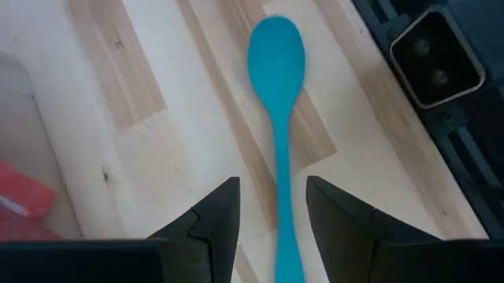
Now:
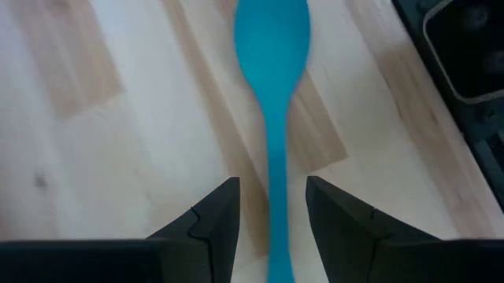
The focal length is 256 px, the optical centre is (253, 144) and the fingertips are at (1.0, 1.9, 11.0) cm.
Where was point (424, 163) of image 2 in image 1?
[398, 157]
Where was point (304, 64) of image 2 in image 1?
[301, 83]
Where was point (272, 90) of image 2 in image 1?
[277, 103]
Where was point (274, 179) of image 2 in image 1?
[280, 172]
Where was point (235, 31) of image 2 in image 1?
[248, 60]
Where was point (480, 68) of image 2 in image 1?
[430, 83]
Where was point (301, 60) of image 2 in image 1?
[298, 79]
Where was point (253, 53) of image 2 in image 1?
[262, 75]
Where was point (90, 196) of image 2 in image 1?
[143, 188]
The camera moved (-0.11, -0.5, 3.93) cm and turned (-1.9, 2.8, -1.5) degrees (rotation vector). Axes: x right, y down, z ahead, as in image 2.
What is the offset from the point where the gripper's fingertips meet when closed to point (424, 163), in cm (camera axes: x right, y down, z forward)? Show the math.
Match in image 1: (398, 157)
Lens distortion: small
Without the rotation = (398, 157) rotated by (1.9, -2.8, 1.5) degrees = (381, 152)
Parallax in x = 381 - 424 = -43 px
Pixels from centre = 381 - 253 = 128 px
Depth = (focal length * move right - pixels from centre * move ahead) / parallax = (256 * (-0.11) - 128 * 3.93) / (-43) = (-28.16 - 503.04) / (-43) = -531.2 / (-43) = 12.4 cm
Right of the camera = (x - centre x) * depth / focal length = (424 - 253) * 12.4 / 256 = 8.3 cm
Down from the camera = (y - centre y) * depth / focal length = (163 - 144) * 12.4 / 256 = 0.9 cm
Offset = (right, down, depth) - fingertips = (8.3, 0.9, 12.4) - (1.0, 1.9, 11.0) = (7.3, -1.0, 1.4) cm
Between the fingers? no
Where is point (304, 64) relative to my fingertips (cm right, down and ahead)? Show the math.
Match in image 1: (301, 83)
Lens distortion: small
Without the rotation = (301, 83) rotated by (1.9, -2.8, 1.5) degrees = (290, 76)
Parallax in x = 290 - 304 = -14 px
Pixels from centre = 290 - 253 = 37 px
Depth = (focal length * move right - pixels from centre * move ahead) / parallax = (256 * (-0.11) - 37 * 3.93) / (-14) = (-28.16 - 145.41) / (-14) = -173.57 / (-14) = 12.4 cm
Right of the camera = (x - centre x) * depth / focal length = (304 - 253) * 12.4 / 256 = 2.5 cm
Down from the camera = (y - centre y) * depth / focal length = (64 - 144) * 12.4 / 256 = -3.9 cm
Offset = (right, down, depth) - fingertips = (2.5, -3.9, 12.4) - (1.0, 1.9, 11.0) = (1.5, -5.8, 1.4) cm
Between the fingers? no
